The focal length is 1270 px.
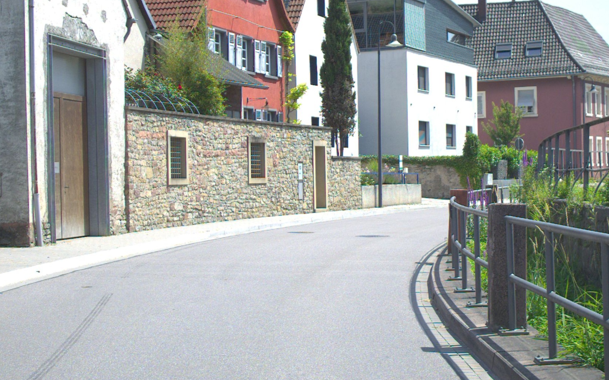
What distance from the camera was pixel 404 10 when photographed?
2820 inches

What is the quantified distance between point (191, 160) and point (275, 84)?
12.9 meters

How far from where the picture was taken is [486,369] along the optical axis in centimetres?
1021

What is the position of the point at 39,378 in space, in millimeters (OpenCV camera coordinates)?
(-1997, 1415, 9564)

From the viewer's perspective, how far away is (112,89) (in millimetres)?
28666

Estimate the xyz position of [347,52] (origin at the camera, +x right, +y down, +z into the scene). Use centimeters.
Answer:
(158, -497, 4616)

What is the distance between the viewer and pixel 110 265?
21.1 m

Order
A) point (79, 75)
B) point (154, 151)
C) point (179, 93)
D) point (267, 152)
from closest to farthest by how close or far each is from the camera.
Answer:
1. point (79, 75)
2. point (154, 151)
3. point (179, 93)
4. point (267, 152)

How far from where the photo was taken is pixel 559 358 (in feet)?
32.2

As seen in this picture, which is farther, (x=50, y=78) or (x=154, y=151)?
(x=154, y=151)

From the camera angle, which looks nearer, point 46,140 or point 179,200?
point 46,140

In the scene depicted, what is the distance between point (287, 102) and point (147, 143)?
1686cm

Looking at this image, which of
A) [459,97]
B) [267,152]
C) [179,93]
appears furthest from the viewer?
[459,97]

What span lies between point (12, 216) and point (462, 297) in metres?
12.3

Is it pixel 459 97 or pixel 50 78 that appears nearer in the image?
pixel 50 78

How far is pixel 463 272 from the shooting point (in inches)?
718

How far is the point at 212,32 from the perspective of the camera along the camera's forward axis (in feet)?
133

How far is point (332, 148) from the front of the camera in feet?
143

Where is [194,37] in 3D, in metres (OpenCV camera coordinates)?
(-3.11, -4.29, 36.00)

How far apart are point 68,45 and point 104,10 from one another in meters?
2.25

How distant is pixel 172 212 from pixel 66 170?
6256mm

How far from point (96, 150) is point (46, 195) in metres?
4.08

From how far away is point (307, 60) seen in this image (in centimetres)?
4867
